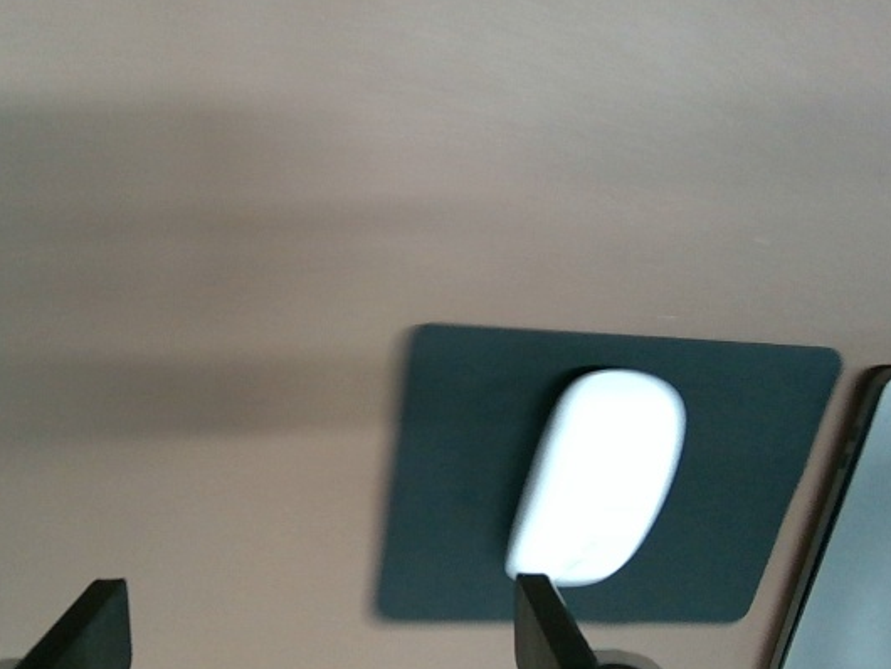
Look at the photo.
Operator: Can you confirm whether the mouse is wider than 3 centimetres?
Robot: Yes.
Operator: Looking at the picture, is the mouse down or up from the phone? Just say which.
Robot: up
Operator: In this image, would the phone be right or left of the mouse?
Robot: right
